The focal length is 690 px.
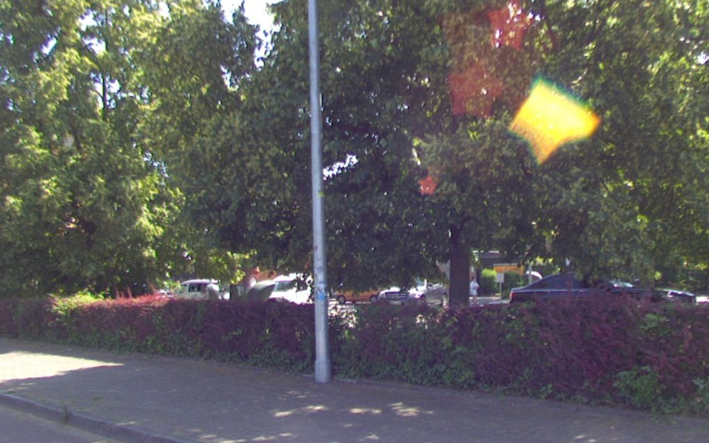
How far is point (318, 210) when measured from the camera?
34.2 feet

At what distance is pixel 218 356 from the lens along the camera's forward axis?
36.0ft

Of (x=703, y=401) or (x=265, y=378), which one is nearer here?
(x=703, y=401)

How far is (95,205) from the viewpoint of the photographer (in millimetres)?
16516

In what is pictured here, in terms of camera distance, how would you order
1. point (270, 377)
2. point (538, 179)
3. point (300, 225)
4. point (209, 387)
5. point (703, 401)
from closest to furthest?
1. point (703, 401)
2. point (538, 179)
3. point (209, 387)
4. point (270, 377)
5. point (300, 225)

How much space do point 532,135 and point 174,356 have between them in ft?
25.0

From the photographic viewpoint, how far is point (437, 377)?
316 inches

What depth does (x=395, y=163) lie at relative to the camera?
949cm

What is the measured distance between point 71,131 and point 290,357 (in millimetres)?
13005

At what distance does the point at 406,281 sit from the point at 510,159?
6.12 m

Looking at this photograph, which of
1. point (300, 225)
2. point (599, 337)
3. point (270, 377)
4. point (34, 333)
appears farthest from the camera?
point (34, 333)

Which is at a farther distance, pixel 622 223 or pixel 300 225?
pixel 300 225

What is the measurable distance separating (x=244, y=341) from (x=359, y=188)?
9.41 ft

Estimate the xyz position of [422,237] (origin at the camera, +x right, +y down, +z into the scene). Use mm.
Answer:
(939, 216, 9537)

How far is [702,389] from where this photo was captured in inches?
239

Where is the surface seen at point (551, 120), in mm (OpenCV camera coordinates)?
(2108, -1046, 7440)

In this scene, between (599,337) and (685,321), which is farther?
(599,337)

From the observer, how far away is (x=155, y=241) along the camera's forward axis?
57.4 ft

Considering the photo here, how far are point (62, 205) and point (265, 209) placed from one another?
26.7 feet

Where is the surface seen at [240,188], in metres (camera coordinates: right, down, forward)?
(-2.03, -0.56, 12.52)

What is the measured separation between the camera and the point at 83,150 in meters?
21.0

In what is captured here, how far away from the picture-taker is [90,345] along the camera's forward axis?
1407 cm

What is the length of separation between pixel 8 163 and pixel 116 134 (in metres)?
3.21
